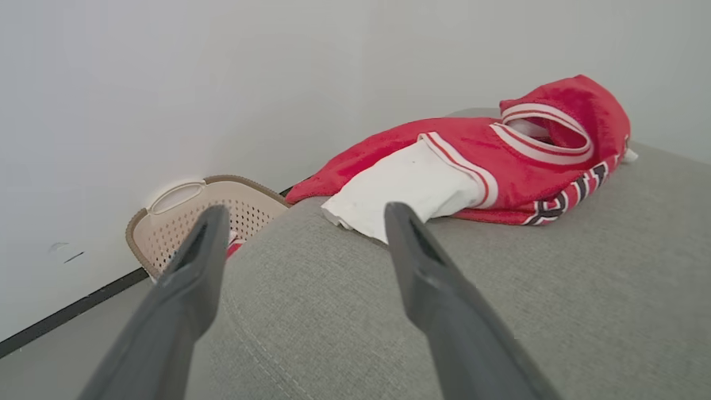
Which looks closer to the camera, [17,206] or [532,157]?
[532,157]

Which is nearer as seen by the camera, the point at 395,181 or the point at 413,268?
the point at 413,268

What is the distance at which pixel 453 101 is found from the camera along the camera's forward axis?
791 millimetres

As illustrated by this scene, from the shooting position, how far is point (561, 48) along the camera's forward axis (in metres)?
0.626

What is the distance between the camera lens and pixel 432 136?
39.0cm

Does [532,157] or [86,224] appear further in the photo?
[86,224]

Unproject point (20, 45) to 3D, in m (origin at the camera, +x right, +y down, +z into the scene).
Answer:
(-0.442, -0.201, 0.449)

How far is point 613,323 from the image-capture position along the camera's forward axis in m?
0.277

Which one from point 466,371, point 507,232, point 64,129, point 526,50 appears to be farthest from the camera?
point 526,50

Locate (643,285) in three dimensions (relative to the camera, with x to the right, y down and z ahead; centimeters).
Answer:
(19.8, 5.8, 30.1)

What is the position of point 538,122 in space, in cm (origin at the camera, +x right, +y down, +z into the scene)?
(17.7, -7.6, 40.3)

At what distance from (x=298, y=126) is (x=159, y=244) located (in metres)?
0.389

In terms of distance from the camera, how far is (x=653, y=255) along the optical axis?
323 millimetres

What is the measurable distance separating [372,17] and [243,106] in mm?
340

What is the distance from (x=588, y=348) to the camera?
0.264m

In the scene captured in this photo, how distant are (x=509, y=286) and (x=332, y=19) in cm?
69.5

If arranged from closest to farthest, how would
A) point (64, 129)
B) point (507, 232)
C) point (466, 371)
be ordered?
point (466, 371) → point (507, 232) → point (64, 129)

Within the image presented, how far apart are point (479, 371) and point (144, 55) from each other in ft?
2.181

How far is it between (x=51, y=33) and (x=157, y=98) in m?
0.180

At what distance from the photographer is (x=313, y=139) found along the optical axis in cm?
95.0

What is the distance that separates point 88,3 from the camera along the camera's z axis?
1.576 feet

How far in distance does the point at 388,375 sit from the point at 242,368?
9.7 cm

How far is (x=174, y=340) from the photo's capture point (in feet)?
0.233
